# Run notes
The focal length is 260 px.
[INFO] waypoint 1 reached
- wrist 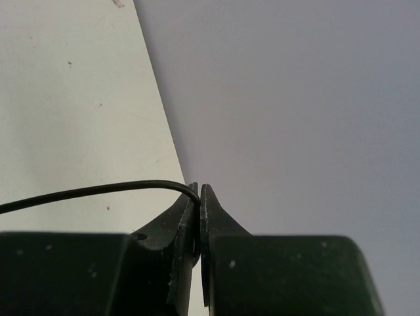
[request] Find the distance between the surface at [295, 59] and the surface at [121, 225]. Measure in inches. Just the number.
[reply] 17.8
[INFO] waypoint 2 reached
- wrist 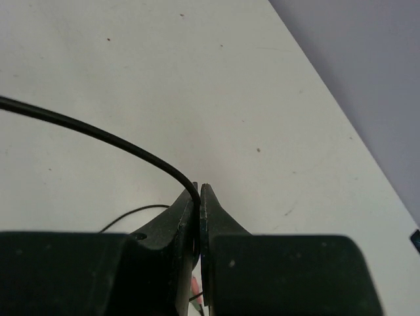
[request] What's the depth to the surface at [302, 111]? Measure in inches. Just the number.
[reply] 18.6
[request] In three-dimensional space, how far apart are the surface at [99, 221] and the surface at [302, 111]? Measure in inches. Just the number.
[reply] 15.1
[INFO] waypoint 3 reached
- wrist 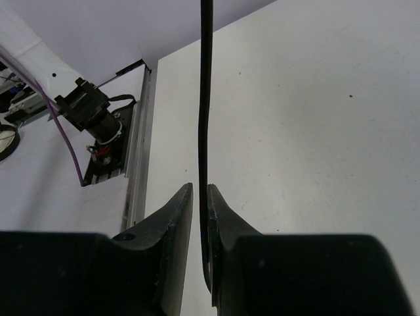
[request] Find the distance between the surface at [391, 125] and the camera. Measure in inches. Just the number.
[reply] 12.5
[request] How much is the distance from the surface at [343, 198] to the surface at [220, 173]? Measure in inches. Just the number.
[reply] 6.6
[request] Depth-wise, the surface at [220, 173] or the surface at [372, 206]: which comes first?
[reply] surface at [372, 206]
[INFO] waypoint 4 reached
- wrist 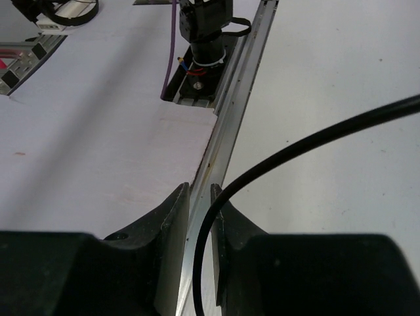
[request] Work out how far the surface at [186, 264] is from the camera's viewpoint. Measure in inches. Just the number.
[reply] 12.1
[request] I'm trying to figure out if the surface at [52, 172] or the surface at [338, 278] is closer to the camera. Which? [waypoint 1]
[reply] surface at [338, 278]
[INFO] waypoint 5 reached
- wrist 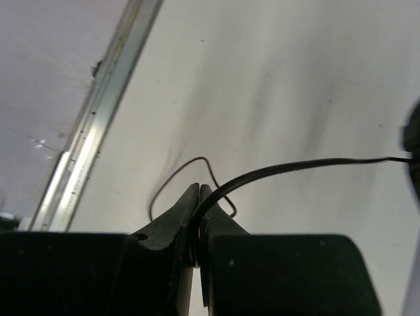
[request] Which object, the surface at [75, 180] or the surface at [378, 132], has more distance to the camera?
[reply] surface at [378, 132]
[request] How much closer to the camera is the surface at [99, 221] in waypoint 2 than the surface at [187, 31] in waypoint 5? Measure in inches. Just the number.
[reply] 2.6
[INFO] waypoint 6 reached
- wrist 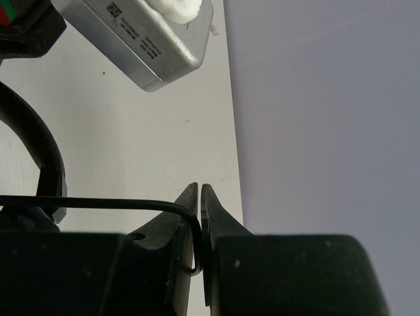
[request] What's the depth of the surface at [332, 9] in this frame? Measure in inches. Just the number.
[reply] 20.4
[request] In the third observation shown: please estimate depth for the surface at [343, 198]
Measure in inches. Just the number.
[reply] 11.4
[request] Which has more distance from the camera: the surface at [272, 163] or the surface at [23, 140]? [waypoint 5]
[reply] surface at [272, 163]
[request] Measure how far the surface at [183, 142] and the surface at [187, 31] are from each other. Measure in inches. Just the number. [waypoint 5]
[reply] 6.9
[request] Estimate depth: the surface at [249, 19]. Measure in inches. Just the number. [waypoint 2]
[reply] 19.9
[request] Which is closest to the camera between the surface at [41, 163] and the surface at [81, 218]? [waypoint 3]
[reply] surface at [81, 218]
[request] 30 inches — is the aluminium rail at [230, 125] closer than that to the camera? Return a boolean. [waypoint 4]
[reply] true
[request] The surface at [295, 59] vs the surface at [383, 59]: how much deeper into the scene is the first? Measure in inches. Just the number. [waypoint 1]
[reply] 2.9
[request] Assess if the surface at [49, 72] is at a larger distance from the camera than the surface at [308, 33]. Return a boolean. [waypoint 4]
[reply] true
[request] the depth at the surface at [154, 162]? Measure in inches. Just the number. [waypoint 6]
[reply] 19.7
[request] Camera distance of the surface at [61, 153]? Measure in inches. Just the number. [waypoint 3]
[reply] 25.7
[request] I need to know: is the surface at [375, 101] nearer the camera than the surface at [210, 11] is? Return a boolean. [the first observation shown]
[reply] true
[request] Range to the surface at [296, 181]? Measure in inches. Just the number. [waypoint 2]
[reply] 16.8
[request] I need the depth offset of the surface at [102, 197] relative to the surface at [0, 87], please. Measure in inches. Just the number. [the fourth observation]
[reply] -8.4
